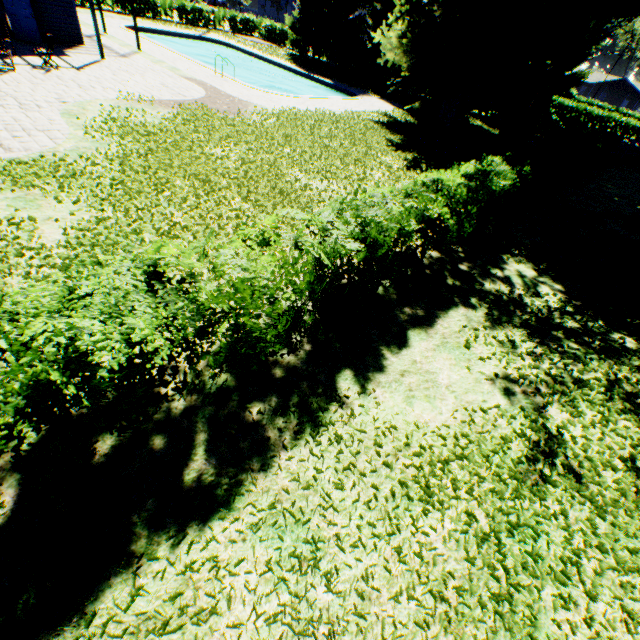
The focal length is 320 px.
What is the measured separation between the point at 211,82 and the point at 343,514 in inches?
855

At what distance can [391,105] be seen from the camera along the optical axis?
23.9 metres

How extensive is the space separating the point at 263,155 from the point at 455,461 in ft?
35.6

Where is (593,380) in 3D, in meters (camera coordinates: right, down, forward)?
(4.47, 0.99, 5.23)

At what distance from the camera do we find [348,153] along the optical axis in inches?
508

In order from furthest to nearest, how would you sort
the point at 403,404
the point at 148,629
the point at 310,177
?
the point at 310,177 > the point at 403,404 > the point at 148,629

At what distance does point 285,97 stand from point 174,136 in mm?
10913

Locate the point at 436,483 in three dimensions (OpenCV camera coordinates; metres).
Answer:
(1.30, 1.83, 3.58)

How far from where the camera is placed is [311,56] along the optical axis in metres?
37.8

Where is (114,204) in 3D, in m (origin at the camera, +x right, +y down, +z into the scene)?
(-4.51, -2.54, 7.02)

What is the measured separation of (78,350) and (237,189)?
23.9ft

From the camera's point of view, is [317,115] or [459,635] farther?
[317,115]

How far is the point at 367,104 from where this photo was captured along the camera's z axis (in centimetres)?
2225

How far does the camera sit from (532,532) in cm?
338

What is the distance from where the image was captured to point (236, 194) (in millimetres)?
8617

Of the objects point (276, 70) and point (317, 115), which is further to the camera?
point (276, 70)

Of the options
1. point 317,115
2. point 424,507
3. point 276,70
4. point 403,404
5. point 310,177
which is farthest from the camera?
point 276,70

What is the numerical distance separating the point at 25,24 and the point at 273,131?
572 inches

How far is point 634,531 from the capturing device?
11.4 feet

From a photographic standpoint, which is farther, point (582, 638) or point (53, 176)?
point (53, 176)

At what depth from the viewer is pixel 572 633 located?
2779 mm

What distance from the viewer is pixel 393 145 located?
50.9 ft

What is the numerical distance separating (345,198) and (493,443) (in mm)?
4154
